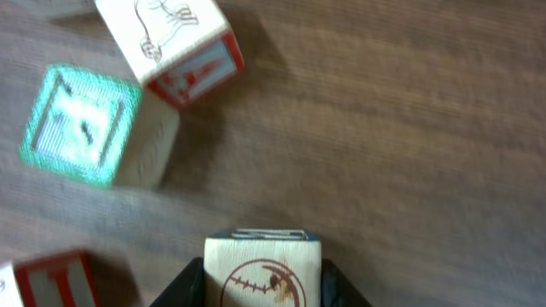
1. Compute the depth of the surface at (541,276) in camera coordinates.
0.105m
2. How much further from the lens than the surface at (151,18) is the surface at (464,6)?
0.027m
3. How far away from the viewer does the surface at (314,108) sit?
0.116m
